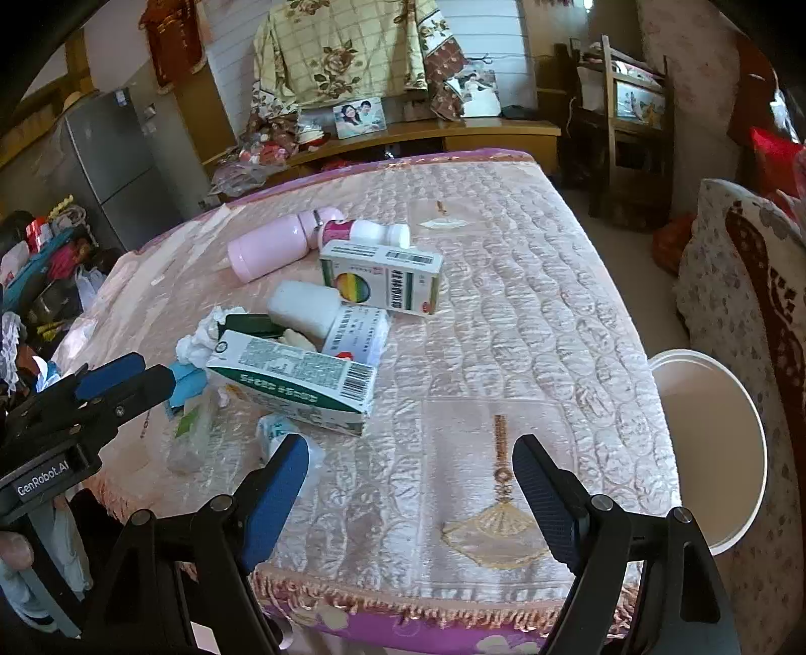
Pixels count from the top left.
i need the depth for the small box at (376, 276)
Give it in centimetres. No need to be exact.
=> 24 cm
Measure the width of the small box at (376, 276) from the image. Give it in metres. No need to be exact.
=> 0.05 m
